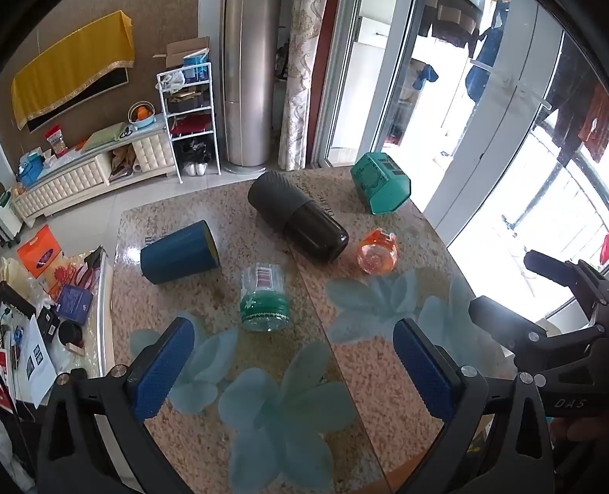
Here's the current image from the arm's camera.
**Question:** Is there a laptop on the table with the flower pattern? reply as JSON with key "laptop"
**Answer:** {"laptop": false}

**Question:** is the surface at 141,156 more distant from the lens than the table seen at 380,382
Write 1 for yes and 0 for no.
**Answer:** 1

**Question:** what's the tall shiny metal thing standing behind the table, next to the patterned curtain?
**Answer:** It looks like a large stainless steel cylinder, such as a tank or a column.

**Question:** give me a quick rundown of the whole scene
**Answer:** A speckled table with big pale flower designs holds several containers, including dark, blue, green and orange ones, with two black gripper arms reaching in from the front. Behind it are a cluttered low cabinet, a white rack of items and a wall-mounted screen partly covered by a yellow cloth. Glass doors on the right open to a bright area with clothes hanging up.

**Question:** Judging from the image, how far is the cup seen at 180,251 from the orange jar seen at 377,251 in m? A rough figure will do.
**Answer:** 0.29

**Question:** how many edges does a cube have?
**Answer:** A cube has 12 edges.

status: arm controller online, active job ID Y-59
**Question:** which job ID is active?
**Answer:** Job ID Y-59

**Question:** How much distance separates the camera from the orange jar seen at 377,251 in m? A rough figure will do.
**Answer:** 0.36

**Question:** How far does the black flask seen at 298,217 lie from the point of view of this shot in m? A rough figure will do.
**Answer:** 0.37

